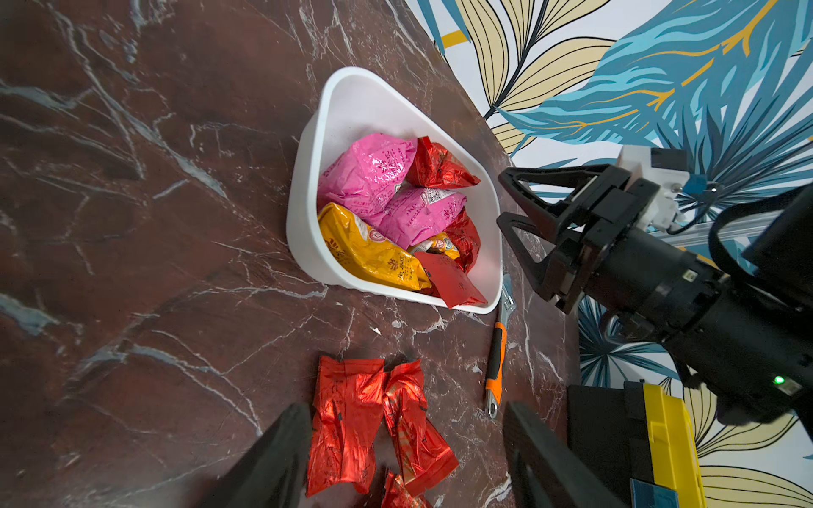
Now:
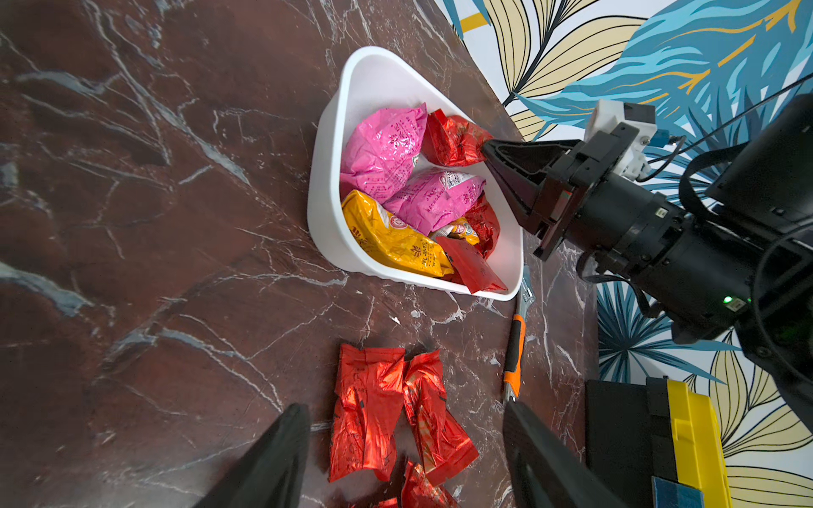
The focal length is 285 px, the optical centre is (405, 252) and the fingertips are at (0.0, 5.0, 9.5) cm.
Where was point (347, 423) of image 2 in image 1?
[325, 436]
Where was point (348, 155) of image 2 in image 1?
[338, 175]
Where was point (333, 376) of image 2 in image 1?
[311, 389]
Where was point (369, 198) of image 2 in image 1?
[346, 211]
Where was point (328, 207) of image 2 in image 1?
[305, 221]
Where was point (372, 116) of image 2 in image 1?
[362, 139]
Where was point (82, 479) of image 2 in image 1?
[43, 504]
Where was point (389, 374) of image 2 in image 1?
[369, 385]
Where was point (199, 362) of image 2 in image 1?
[172, 378]
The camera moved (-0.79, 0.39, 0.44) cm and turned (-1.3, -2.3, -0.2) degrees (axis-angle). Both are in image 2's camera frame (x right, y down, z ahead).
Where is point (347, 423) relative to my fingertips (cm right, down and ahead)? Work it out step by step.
Same point in image 1: (325, 436)
Lens distortion: small
With the camera's turn undone = (325, 436) rotated by (1.3, 2.3, 0.2) degrees = (338, 425)
Shift in x = 338 - 347 = -9 px, too small to triangulate
Depth by eye ≈ 19.9 cm
Right of the camera ≈ -4.0 cm
Down from the camera ≈ 11.2 cm
From the fingertips = (right, down, depth) - fingertips = (-4.0, 11.2, 19.9) - (0.0, 5.0, 9.5) = (-4.0, 6.2, 10.4) cm
Between the fingers? no
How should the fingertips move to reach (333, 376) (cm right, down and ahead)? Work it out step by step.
Same point in image 1: (311, 389)
Lens distortion: small
With the camera's turn undone = (311, 389) rotated by (1.3, 2.3, 0.2) degrees = (324, 379)
Shift in x = 324 - 333 = -9 px, too small to triangulate
Depth by eye ≈ 22.1 cm
Right of the camera ≈ -5.6 cm
Down from the camera ≈ 9.0 cm
From the fingertips = (right, down, depth) - fingertips = (-5.6, 9.0, 22.1) - (0.0, 5.0, 9.5) = (-5.6, 4.0, 12.6) cm
Between the fingers? no
